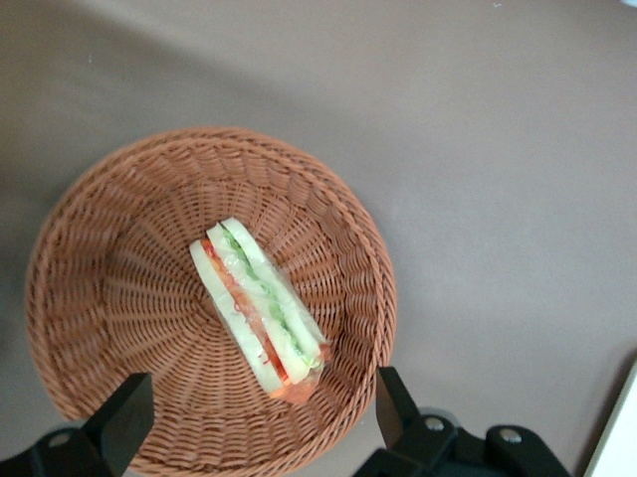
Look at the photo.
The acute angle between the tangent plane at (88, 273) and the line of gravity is 38 degrees.
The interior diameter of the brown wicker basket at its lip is 268 millimetres.
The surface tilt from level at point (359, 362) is 63 degrees.
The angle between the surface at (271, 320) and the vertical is 47 degrees.
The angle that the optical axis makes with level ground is 85 degrees.
